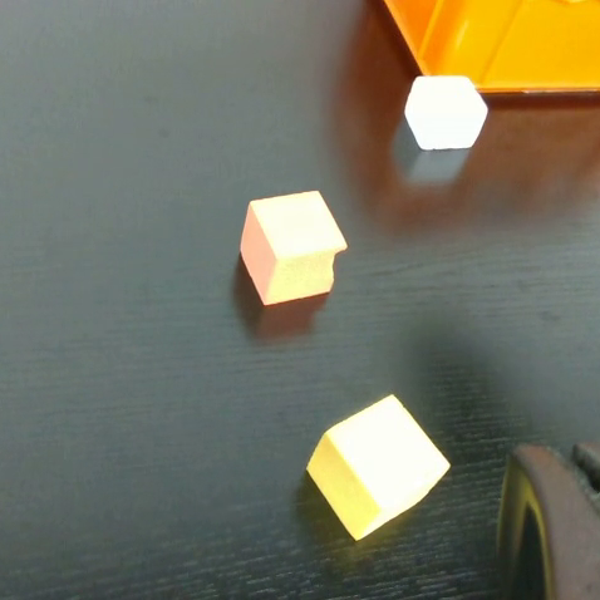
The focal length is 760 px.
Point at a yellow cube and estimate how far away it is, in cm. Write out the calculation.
Pixel: (377, 466)
Endpoints: (325, 498), (425, 431)
Apparent size = sqrt((425 - 325)^2 + (498 - 431)^2) = 120 px
Real size: about 5.0 cm
Distance = focal length * real size / apparent size = 760 * 5.0 / 120 = 31.7 cm
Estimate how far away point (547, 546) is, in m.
0.08
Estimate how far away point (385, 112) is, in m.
0.49
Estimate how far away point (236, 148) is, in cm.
44.4
